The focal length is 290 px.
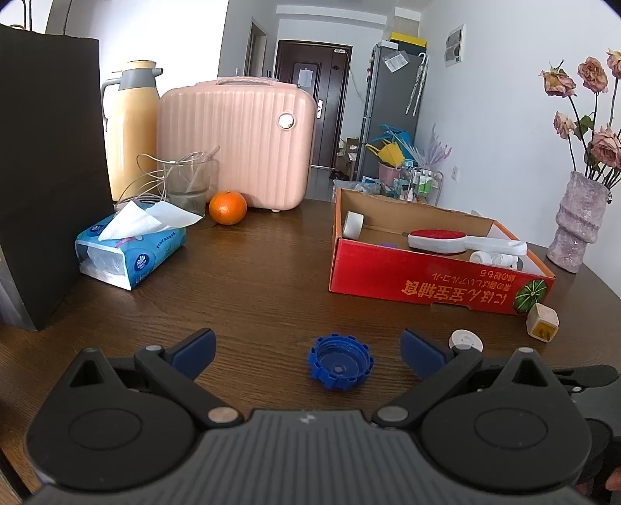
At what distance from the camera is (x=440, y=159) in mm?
2026

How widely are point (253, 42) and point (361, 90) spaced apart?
186.7cm

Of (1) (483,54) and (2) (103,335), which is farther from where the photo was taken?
(1) (483,54)

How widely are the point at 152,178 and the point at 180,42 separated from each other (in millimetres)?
2592

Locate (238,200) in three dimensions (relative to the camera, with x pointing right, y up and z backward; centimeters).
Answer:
(-11.7, 9.8, -46.8)

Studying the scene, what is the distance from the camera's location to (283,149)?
48.1 cm

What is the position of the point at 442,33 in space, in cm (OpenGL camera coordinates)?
(122.7, 206.9, -184.0)

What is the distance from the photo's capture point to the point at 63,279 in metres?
0.259

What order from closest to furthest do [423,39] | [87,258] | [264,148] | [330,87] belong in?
[87,258] → [264,148] → [423,39] → [330,87]

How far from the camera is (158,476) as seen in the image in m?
0.036

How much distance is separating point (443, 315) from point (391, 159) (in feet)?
8.135

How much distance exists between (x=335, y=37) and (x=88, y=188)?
15.726ft

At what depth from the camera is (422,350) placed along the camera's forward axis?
0.110 meters

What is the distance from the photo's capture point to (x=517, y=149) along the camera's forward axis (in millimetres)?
1033

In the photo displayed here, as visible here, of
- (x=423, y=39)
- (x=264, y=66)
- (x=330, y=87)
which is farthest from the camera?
(x=330, y=87)

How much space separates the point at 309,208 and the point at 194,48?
2609 mm

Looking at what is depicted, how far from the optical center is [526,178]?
3.218 ft

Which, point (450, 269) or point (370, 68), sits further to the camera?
point (370, 68)

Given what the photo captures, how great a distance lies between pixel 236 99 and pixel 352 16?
174.67 inches

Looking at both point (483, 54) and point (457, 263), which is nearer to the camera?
point (457, 263)

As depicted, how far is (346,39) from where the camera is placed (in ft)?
11.841

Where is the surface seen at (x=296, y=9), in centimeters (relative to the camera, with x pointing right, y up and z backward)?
(-19.0, 381.3, -321.2)

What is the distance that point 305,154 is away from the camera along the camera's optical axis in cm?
49.0
